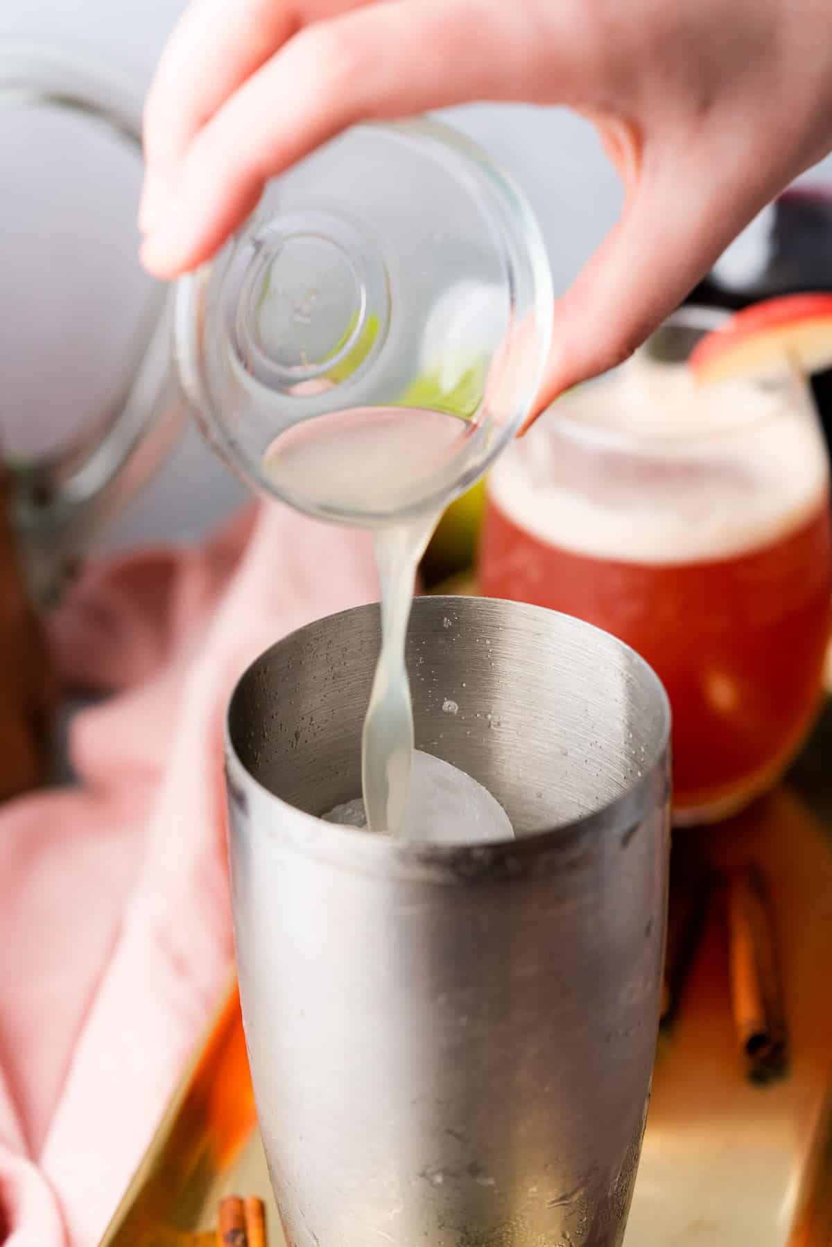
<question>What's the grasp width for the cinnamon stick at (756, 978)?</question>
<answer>about 0.012 m</answer>
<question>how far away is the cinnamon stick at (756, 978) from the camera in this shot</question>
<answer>about 0.560 m</answer>
